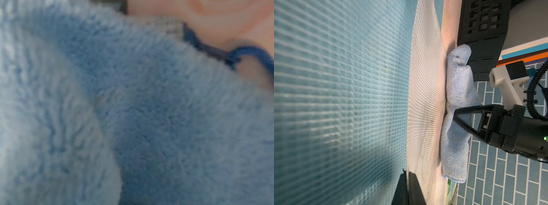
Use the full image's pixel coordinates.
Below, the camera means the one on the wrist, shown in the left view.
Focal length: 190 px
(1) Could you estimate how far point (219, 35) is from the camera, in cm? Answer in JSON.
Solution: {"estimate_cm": 8.6}
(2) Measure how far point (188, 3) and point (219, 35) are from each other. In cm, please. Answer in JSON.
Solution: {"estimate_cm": 1.7}
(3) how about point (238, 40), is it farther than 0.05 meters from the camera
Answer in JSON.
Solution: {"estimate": true}
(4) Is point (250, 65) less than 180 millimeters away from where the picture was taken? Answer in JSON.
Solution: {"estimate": true}
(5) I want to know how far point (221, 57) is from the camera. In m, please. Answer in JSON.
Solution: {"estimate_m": 0.088}
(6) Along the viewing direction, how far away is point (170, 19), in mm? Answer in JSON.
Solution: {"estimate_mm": 80}
